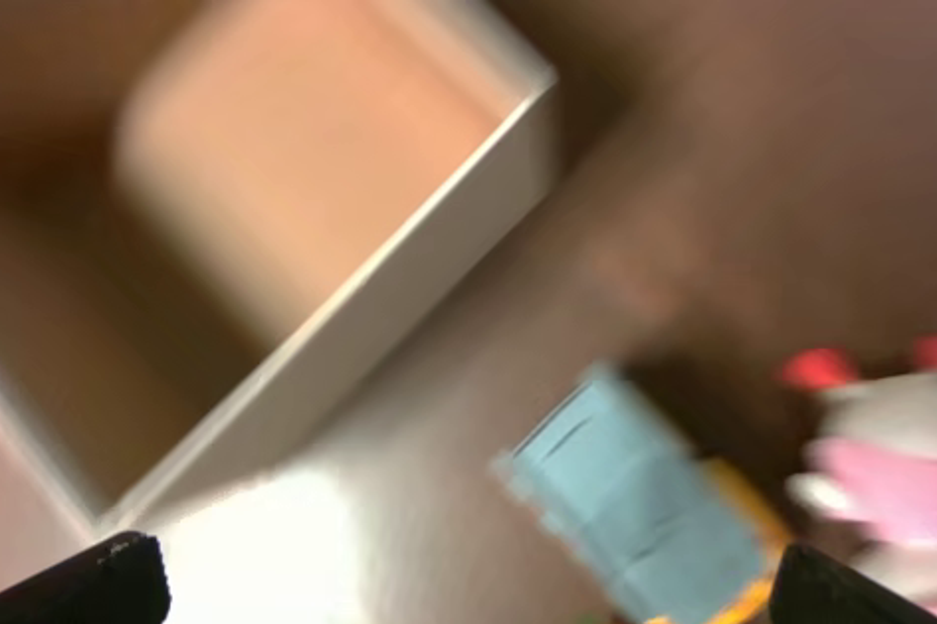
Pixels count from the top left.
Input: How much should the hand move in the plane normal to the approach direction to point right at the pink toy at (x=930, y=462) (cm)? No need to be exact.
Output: right by 15 and down by 5
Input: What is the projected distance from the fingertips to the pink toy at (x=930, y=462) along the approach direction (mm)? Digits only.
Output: 101
